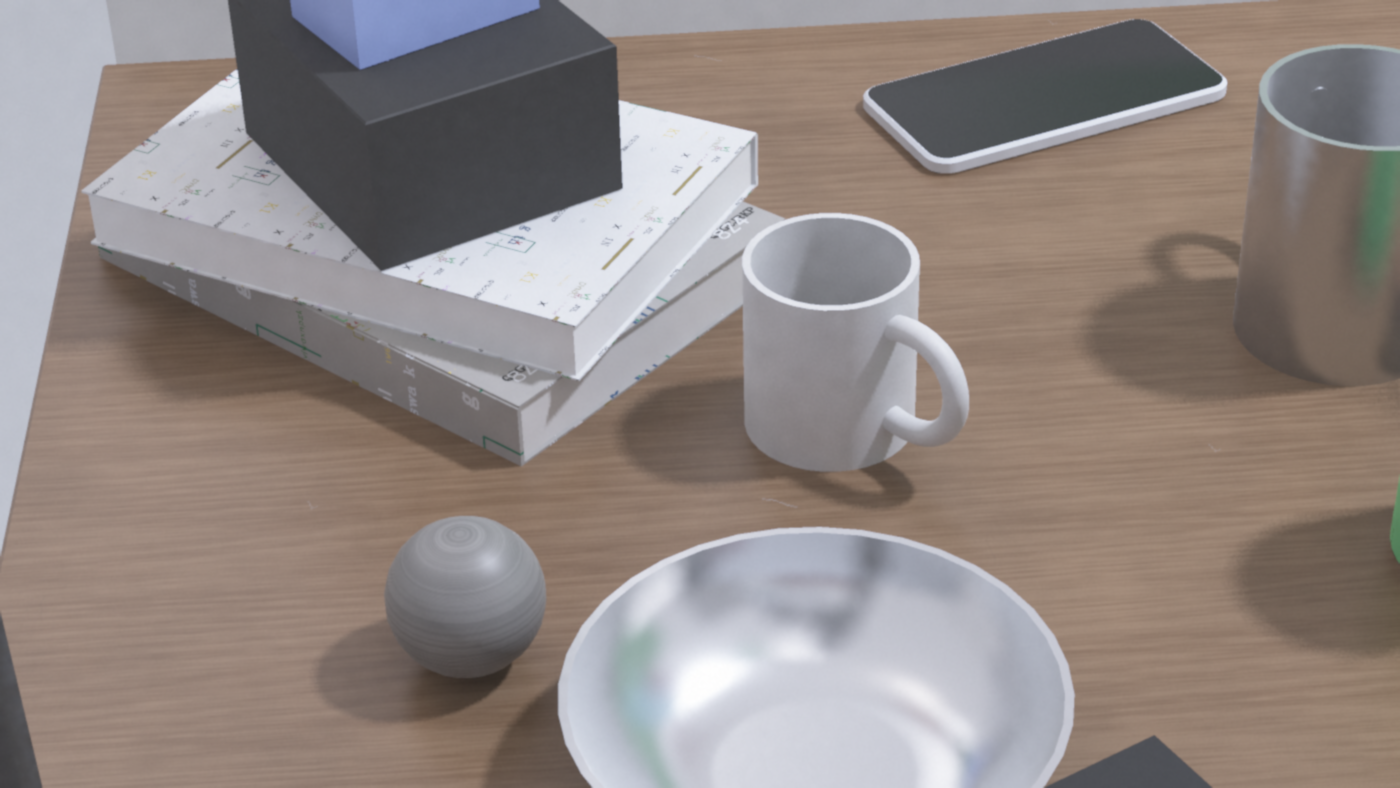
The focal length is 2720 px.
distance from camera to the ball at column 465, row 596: 36.2 inches
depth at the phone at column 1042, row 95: 49.7 inches
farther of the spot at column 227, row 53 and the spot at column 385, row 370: the spot at column 227, row 53
